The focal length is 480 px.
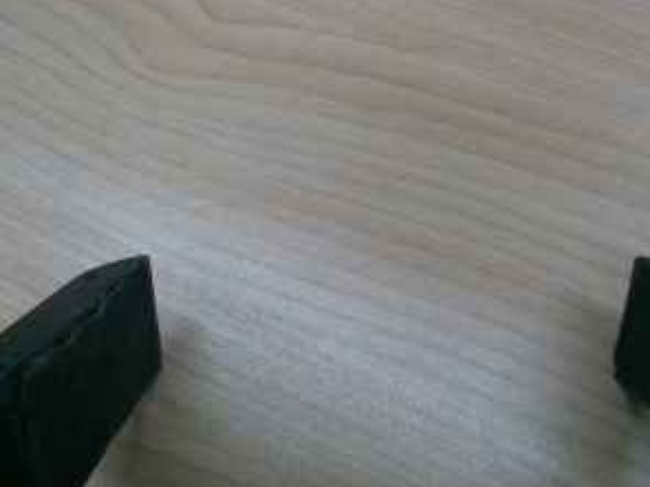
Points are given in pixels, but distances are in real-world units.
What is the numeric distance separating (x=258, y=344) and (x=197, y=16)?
0.344 ft

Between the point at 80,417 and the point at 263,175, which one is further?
the point at 263,175

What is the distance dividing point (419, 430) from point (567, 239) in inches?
2.15

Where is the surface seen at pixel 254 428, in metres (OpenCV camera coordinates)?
(-0.013, 0.035, 0.091)

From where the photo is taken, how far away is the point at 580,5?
0.467 feet

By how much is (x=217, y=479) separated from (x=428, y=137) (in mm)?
90

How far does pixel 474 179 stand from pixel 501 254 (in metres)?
0.021

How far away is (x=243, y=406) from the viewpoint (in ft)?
0.305

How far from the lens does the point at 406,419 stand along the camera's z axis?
0.090 m

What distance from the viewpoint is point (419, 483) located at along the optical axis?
85 mm

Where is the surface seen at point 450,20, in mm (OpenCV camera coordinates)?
(38, -67, 141)

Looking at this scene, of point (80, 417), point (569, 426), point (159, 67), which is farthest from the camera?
point (159, 67)

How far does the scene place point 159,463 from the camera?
0.292ft

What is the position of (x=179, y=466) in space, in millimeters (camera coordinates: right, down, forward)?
(-27, 41, 89)

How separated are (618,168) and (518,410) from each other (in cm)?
6.6

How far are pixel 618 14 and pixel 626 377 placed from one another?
112mm

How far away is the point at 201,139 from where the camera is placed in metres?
0.124

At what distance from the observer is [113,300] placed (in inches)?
2.78

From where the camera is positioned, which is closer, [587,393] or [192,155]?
[587,393]

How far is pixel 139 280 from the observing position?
7.8cm

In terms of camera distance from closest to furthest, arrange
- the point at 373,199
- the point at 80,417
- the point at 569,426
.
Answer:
the point at 80,417 < the point at 569,426 < the point at 373,199

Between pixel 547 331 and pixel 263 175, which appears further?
pixel 263 175

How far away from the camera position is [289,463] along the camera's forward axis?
0.088 meters
